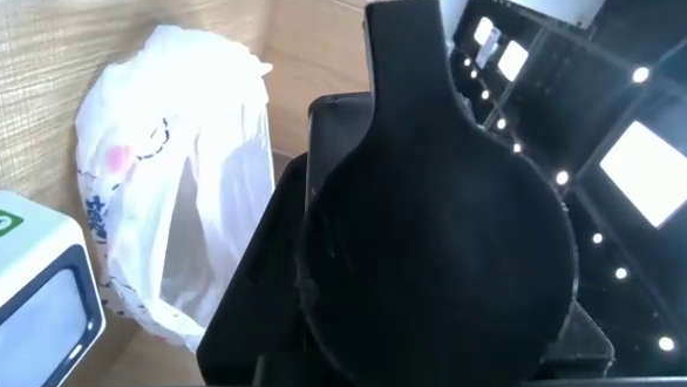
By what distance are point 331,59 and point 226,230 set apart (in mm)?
397

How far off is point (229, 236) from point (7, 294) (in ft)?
1.09

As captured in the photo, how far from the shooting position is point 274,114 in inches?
30.53

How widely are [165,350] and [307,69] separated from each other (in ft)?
1.72

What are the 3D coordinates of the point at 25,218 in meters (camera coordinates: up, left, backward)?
(-0.012, 0.157, -0.186)

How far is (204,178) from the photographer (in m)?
0.47

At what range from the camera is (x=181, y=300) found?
45.9cm

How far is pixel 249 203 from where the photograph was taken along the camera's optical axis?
472mm

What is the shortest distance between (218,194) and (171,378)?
0.766 feet

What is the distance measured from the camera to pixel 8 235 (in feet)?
0.58

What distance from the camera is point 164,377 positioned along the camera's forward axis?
0.47m

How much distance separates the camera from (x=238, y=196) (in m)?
0.47

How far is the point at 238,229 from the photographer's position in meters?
0.48

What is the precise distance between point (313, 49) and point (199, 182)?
37.6cm

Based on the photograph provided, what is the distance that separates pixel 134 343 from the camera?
481mm

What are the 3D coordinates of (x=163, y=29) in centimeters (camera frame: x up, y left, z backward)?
(13.8, 15.2, -31.7)

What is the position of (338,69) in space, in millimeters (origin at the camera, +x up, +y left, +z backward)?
(236, 10, -726)
